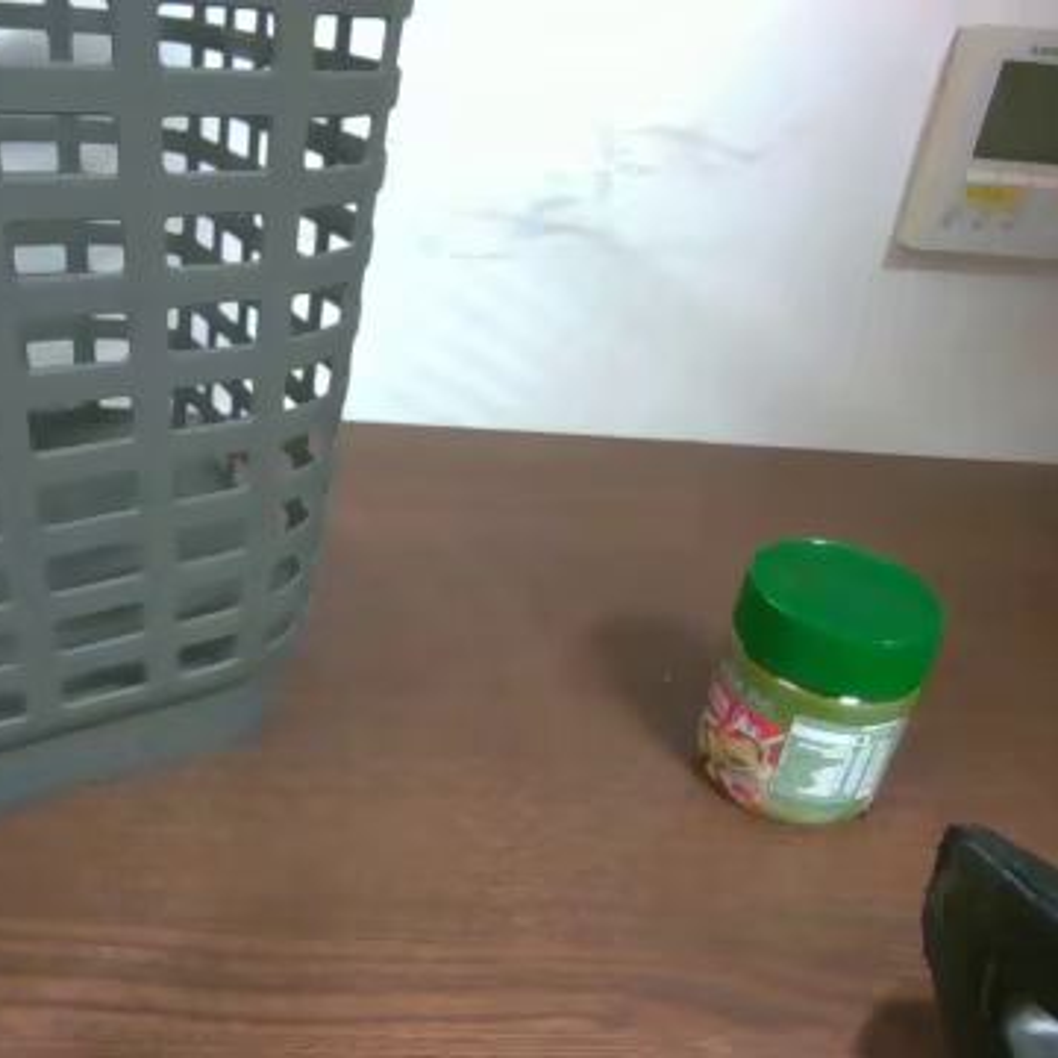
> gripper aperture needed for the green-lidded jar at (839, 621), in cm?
6.1 cm
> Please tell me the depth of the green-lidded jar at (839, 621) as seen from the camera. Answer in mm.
309 mm
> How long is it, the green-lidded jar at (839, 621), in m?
0.101 m
